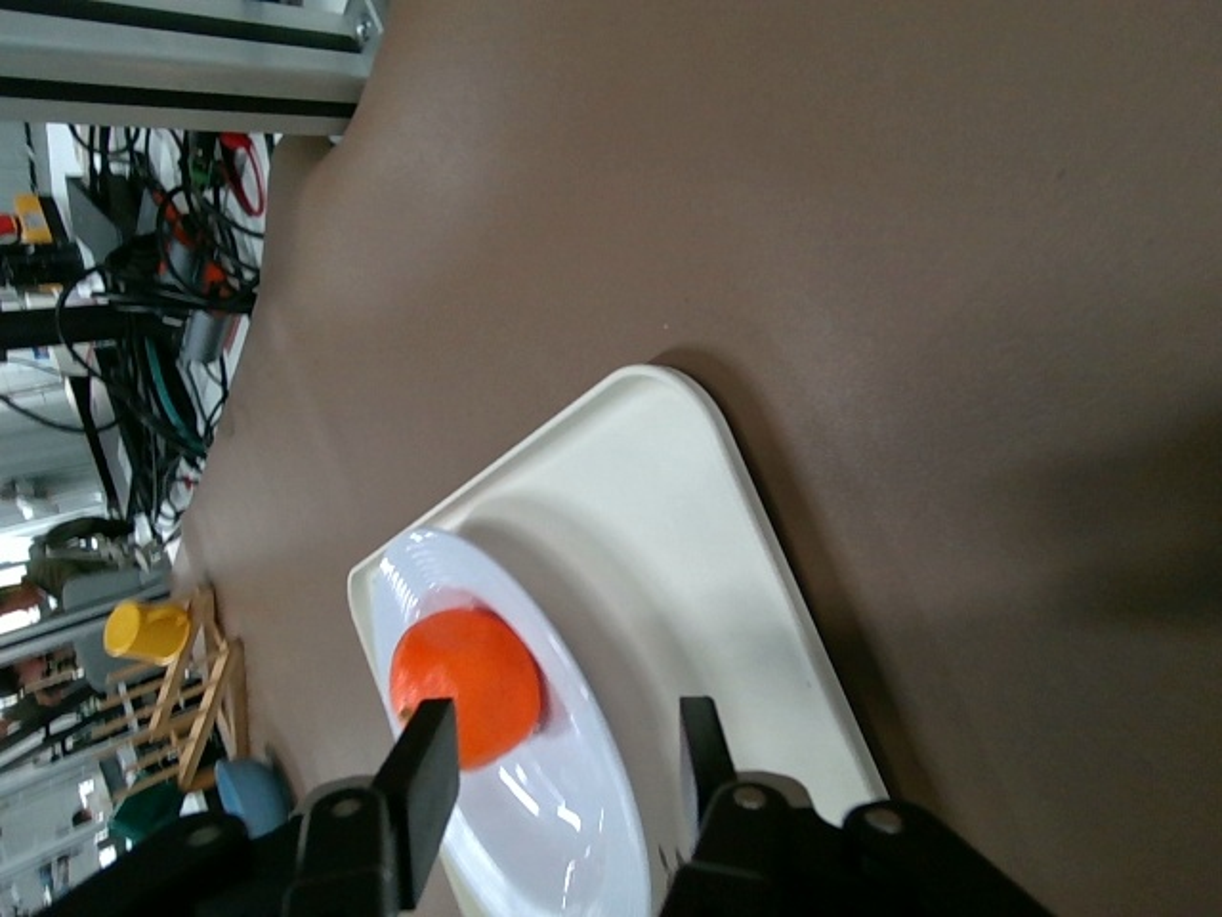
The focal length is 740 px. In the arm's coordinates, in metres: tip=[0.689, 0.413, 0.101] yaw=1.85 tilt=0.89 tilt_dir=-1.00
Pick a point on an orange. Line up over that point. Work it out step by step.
Orange: pixel (461, 654)
Where the gripper would land: (822, 585)
Offset right in the image ≈ -0.159 m
Offset up in the image ≈ -0.087 m
Image right, in the arm's axes = (cos(yaw), sin(yaw)) = (cos(1.85), sin(1.85)) = (-0.276, 0.961)
Image up, in the arm's axes = (-sin(yaw), cos(yaw)) = (-0.961, -0.276)
Move = offset right × image right + offset up × image up = -0.159 × (-0.276, 0.961) + (-0.087) × (-0.961, -0.276) = (0.127, -0.129) m
Goal = tip + move = (0.689, 0.413) + (0.127, -0.129) = (0.816, 0.284) m
Length of the move = √(0.127² + (-0.129)²) = 0.181 m
Lined up before moving (within 0.02 m)? 0.181 ≥ 0.02, so no
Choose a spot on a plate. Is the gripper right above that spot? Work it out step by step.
Plate: pixel (545, 839)
Where the gripper would land: (822, 585)
Offset right in the image ≈ -0.147 m
Offset up in the image ≈ -0.214 m
Image right, in the arm's axes = (cos(yaw), sin(yaw)) = (cos(1.85), sin(1.85)) = (-0.276, 0.961)
Image up, in the arm's axes = (-sin(yaw), cos(yaw)) = (-0.961, -0.276)
Move = offset right × image right + offset up × image up = -0.147 × (-0.276, 0.961) + (-0.214) × (-0.961, -0.276) = (0.246, -0.082) m
Goal = tip + move = (0.689, 0.413) + (0.246, -0.082) = (0.935, 0.331) m
Length of the move = √(0.246² + (-0.082)²) = 0.259 m
Lined up (within 0.02 m)? 0.259 ≥ 0.02, so no
